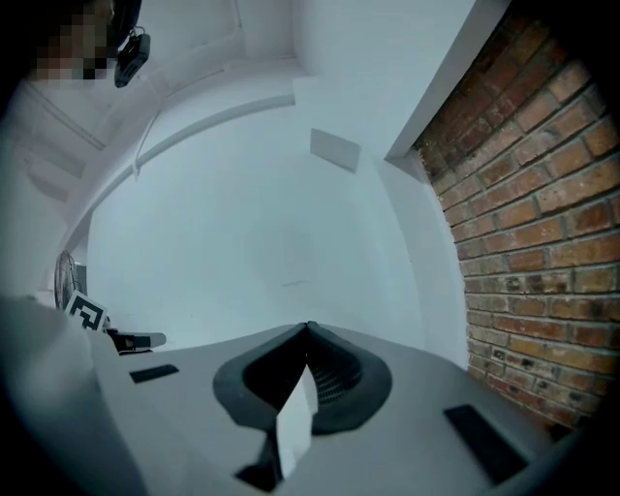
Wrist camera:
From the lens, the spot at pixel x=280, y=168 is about 60 centimetres away.
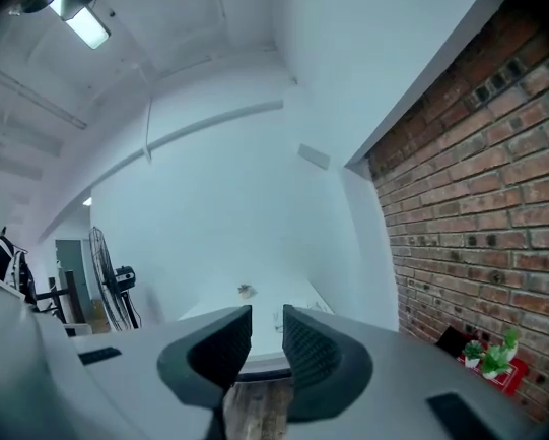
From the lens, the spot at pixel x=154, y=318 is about 88 centimetres away.
